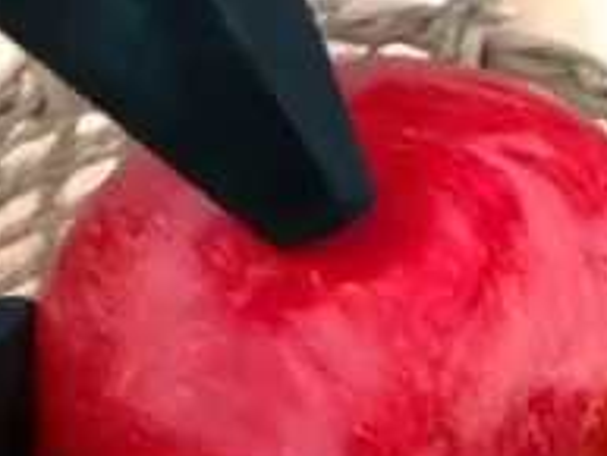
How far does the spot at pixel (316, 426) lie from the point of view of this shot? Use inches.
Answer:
That's 3.1 inches.
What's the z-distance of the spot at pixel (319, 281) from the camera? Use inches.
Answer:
I'd say 3.3 inches.
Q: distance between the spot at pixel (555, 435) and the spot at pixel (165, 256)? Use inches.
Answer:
My estimate is 1.4 inches.
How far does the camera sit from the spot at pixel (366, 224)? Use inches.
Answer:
I'd say 3.4 inches.
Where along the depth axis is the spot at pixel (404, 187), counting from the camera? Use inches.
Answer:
3.5 inches or so.
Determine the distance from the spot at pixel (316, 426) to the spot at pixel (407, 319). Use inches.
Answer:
Estimated: 0.4 inches.
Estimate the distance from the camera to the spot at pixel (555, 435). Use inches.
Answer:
Roughly 3.2 inches from the viewpoint.
